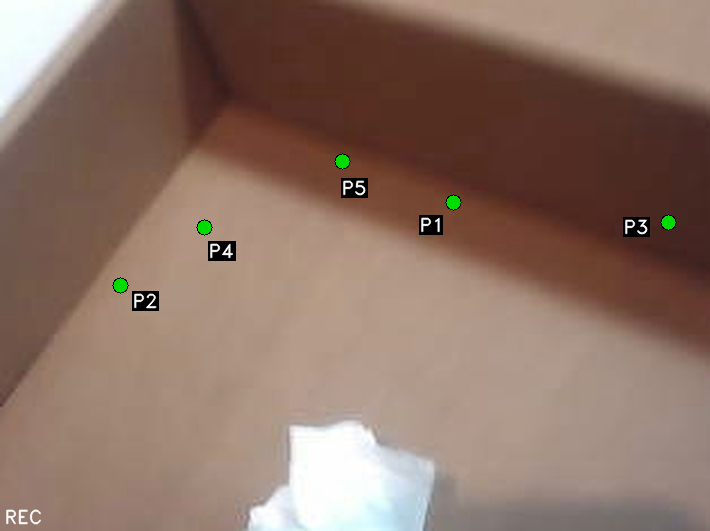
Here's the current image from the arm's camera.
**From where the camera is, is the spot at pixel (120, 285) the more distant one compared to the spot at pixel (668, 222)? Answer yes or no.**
Yes.

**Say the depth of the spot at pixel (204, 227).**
11.3 inches.

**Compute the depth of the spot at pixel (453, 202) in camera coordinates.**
10.8 inches.

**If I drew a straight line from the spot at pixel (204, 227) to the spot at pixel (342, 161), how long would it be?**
1.7 inches.

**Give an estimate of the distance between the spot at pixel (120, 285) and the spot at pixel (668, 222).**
5.7 inches.

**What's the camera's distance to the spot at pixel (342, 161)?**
11.3 inches.

